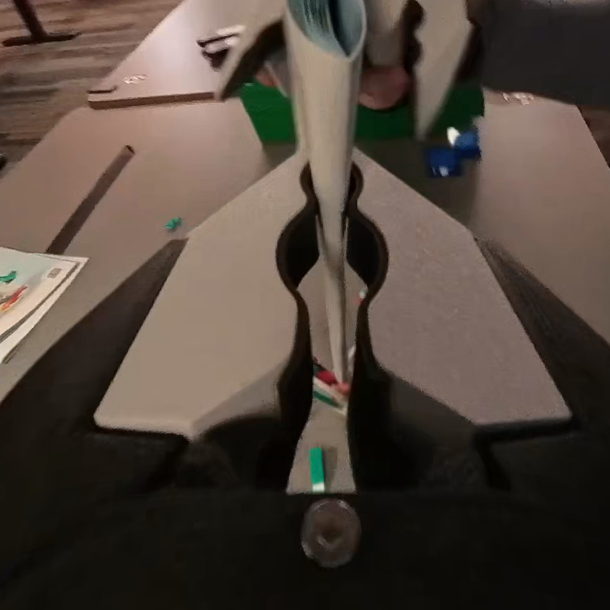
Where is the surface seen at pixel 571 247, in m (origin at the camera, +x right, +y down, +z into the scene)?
(0.237, -0.055, 0.422)

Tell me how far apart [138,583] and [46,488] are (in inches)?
0.73

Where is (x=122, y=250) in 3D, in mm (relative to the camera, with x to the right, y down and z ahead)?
(-193, -66, 538)

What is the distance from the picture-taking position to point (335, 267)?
0.433ft

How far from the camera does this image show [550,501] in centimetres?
6.1

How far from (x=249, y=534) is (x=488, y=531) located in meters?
0.024

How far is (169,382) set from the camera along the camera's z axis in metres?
0.074

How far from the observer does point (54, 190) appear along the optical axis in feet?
2.100

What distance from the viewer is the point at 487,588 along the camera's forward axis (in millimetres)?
52

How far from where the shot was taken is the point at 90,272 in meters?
0.526

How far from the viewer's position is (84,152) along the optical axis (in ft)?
2.266

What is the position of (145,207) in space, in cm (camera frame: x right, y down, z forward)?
(-18.5, -12.1, 57.8)

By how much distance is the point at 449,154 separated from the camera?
1.647 ft

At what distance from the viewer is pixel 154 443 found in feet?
0.226
